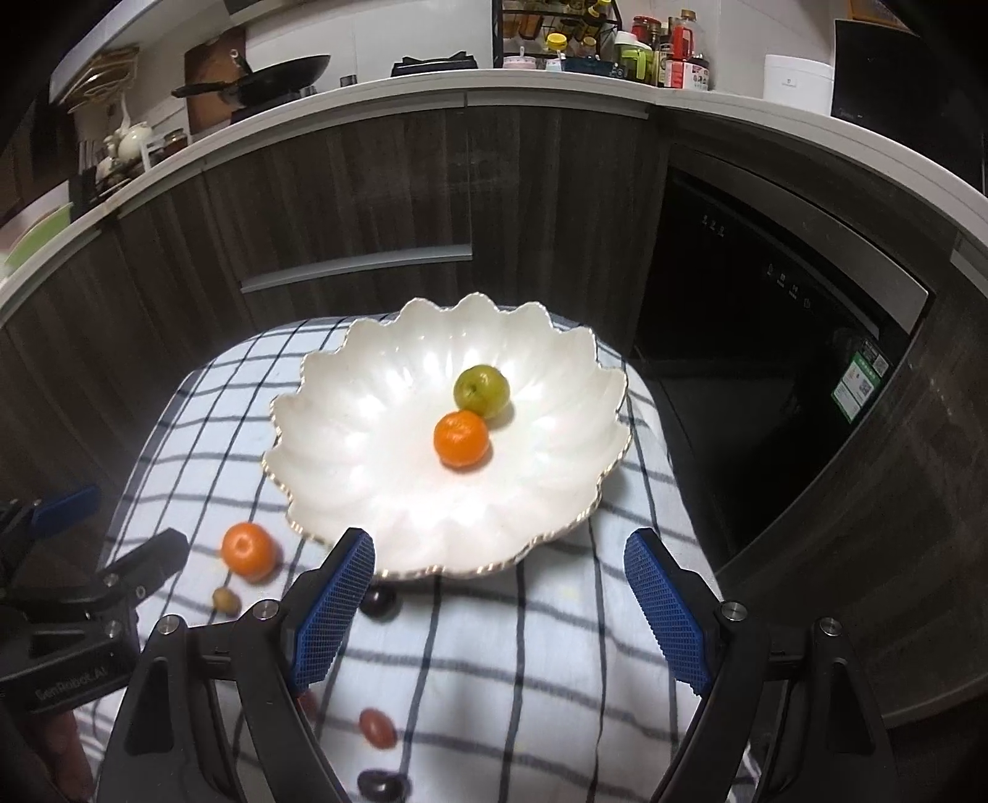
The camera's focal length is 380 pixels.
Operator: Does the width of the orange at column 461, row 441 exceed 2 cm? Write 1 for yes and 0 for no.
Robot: 1
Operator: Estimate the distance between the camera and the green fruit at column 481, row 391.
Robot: 30.9 cm
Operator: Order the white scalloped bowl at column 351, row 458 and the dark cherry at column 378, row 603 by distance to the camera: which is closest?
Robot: the dark cherry
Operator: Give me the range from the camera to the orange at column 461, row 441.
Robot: 28.7 cm
